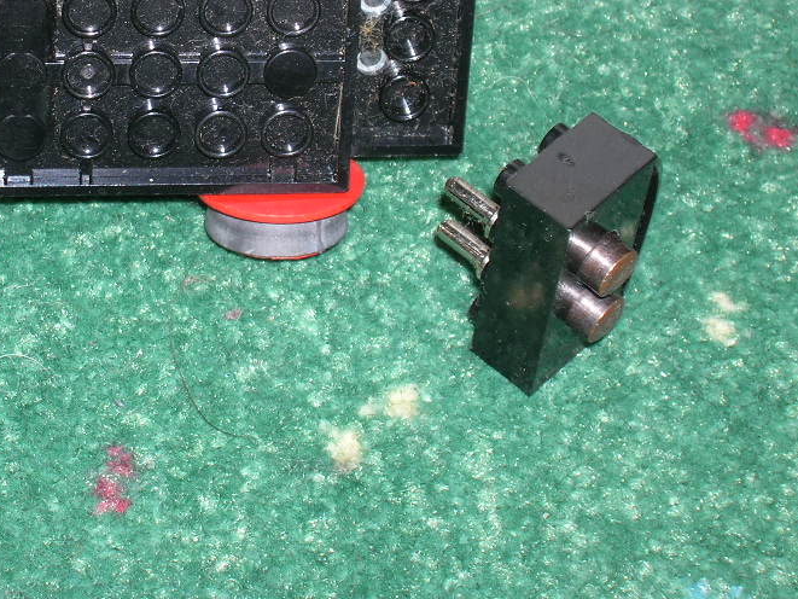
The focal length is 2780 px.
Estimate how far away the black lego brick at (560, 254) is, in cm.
33.8
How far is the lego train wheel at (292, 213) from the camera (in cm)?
34.5
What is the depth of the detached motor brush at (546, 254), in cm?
33.8
